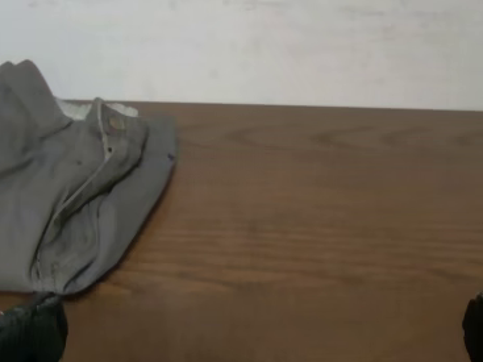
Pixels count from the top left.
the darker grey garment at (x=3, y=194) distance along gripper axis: 21.2 centimetres.
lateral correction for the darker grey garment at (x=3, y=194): Left.
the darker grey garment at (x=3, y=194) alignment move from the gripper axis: 20.4 centimetres to the left, 9.3 centimetres down.
